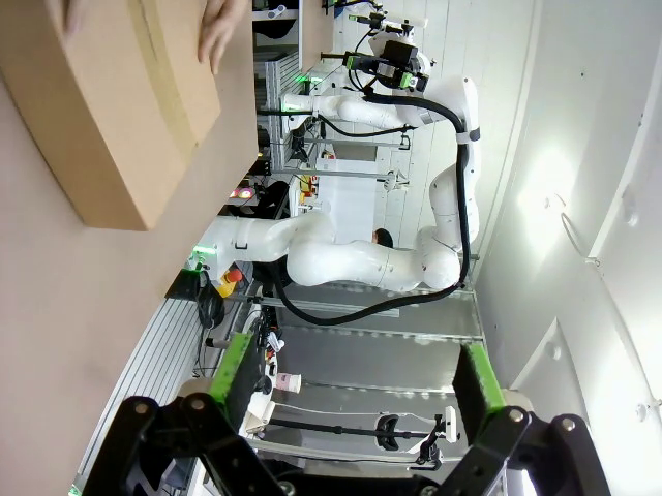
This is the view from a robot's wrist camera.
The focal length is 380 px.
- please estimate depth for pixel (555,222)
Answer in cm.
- About 227.5 cm from the camera.
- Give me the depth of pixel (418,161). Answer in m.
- That's 3.145 m.
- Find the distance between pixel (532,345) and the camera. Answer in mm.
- Close to 2441 mm.
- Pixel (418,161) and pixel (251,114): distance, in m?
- Looks like 2.431 m.
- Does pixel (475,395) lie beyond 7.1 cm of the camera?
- yes
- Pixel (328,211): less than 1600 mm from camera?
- no
